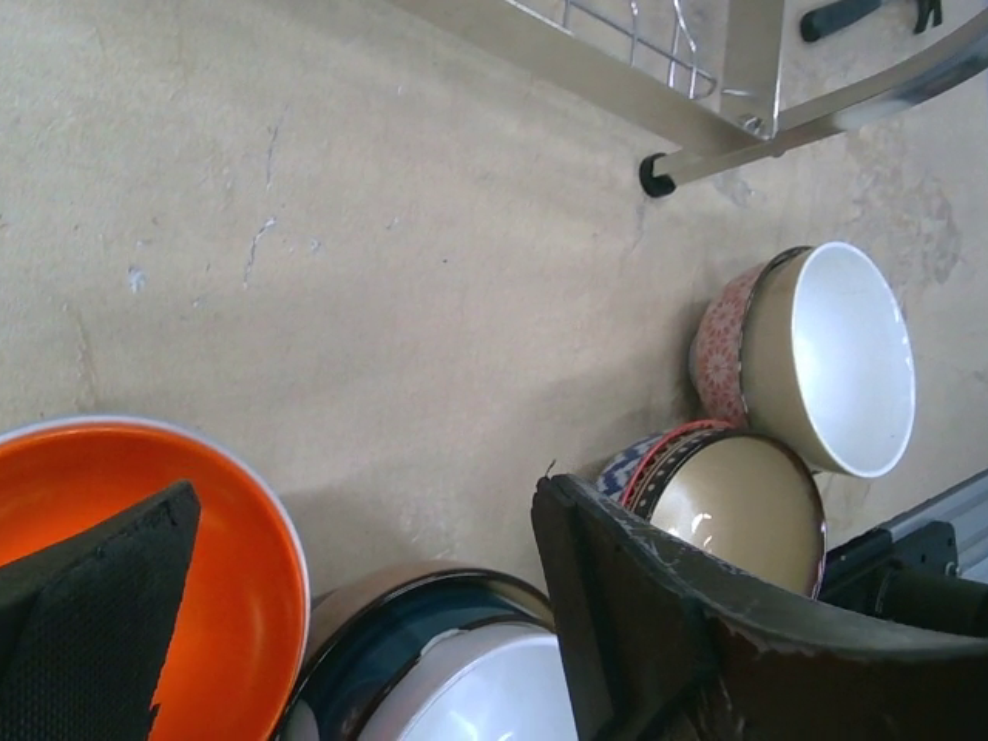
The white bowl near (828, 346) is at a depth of 35.7 cm.
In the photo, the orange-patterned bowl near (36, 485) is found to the left of the gripper.
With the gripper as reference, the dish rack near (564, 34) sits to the right.
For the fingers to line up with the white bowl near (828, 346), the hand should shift 23.3 cm to the right.
